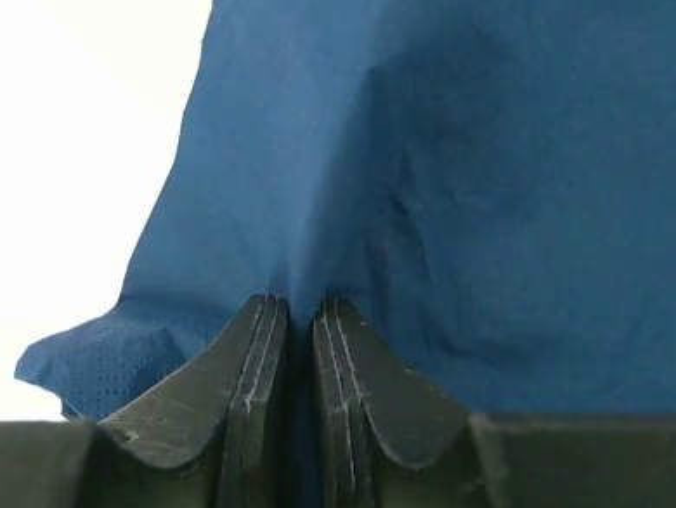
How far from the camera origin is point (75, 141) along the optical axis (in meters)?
0.270

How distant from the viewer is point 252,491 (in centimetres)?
8.0

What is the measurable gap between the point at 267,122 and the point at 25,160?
16.5 cm

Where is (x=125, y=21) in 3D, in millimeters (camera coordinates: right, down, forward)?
(-83, -91, 259)

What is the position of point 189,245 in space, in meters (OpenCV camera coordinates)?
(-0.034, -0.002, 0.156)

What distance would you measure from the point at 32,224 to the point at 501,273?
20.2 cm

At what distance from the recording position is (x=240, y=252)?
0.494 feet

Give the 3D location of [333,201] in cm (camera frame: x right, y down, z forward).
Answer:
(-0.1, -1.1, 13.7)

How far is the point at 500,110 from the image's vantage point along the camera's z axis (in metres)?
0.166

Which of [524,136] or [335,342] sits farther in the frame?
[524,136]

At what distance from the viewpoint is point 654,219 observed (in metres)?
0.179

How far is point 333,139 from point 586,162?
73mm

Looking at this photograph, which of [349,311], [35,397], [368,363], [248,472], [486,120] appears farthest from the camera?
[35,397]

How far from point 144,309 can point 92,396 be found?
23 mm

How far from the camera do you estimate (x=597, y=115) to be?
0.573ft

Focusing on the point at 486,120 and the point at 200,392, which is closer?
the point at 200,392

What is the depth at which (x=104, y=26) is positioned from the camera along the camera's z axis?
0.260 meters

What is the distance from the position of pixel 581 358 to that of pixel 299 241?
8.3 centimetres

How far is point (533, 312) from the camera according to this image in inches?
6.65

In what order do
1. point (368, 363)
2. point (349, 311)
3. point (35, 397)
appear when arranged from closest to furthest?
point (368, 363), point (349, 311), point (35, 397)

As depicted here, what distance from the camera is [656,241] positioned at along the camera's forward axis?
179 mm

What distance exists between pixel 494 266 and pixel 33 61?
0.679ft
